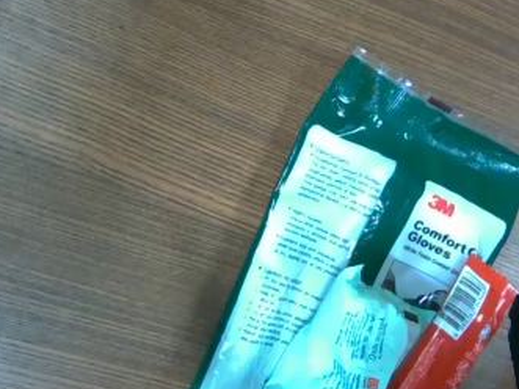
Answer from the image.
Operator: lateral offset of the red sachet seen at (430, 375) from the end effector's fingertips. I need it in inches.
Robot: right: 3.4 inches
Operator: Per the end effector's camera, does it need to go up or down to point at the red sachet?
Robot: down
Operator: Quick check: fingertips to the green package, along the approach axis, how far in inches?
Robot: 6.3 inches
Operator: In the direction the gripper is pointing, how far off is the red sachet in inches?
Robot: 3.6 inches
Operator: Estimate the left/right move needed to align the gripper with the green package. I need it in inches.
Robot: right: 3.2 inches
